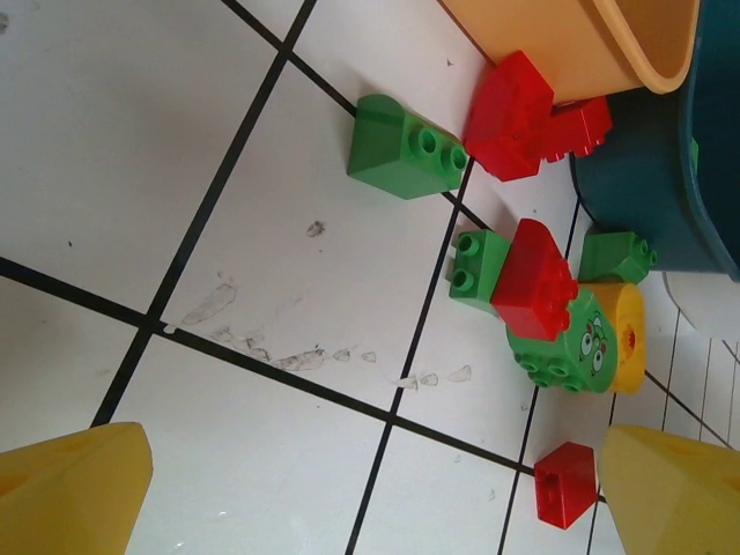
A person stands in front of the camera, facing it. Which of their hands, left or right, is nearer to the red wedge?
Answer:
left
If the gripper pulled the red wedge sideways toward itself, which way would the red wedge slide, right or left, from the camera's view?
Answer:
left
